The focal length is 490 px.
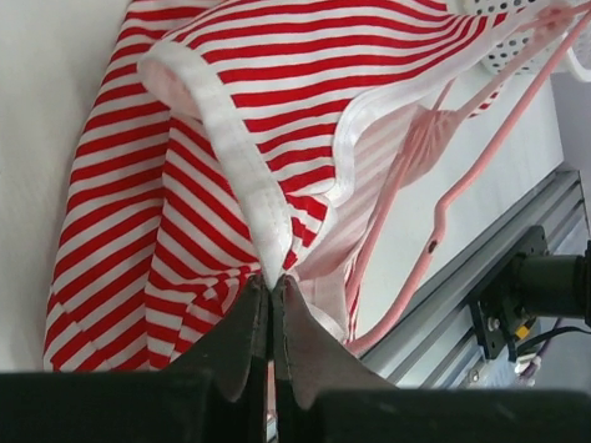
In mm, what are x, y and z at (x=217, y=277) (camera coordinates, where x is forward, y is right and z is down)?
(183, -30, 21)

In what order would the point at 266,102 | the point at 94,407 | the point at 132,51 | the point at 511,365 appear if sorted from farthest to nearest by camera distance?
the point at 511,365, the point at 132,51, the point at 266,102, the point at 94,407

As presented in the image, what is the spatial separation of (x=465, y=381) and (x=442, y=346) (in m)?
0.412

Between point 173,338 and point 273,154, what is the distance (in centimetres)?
7.6

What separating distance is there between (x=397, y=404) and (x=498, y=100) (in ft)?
1.850

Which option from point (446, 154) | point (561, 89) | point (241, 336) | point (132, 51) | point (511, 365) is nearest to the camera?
point (241, 336)

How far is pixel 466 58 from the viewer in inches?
10.08

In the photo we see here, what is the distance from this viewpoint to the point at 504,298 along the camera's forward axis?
488 millimetres

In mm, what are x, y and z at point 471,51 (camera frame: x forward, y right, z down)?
(258, 92, -88)

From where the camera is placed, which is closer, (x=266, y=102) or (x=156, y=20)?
(x=266, y=102)

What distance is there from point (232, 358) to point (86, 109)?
161 millimetres

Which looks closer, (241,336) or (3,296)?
(241,336)

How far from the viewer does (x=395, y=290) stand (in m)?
0.372

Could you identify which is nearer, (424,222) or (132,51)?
(132,51)

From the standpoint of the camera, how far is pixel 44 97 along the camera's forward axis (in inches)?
7.48

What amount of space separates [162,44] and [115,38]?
0.173 ft

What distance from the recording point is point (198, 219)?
18.9cm

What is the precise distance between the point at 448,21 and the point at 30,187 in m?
0.224

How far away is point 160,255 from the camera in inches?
7.48

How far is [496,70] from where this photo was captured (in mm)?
494

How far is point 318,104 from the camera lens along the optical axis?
186 mm

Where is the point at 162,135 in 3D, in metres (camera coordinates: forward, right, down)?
(0.205, -0.057, -0.037)

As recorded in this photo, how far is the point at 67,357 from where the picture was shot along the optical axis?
173 mm
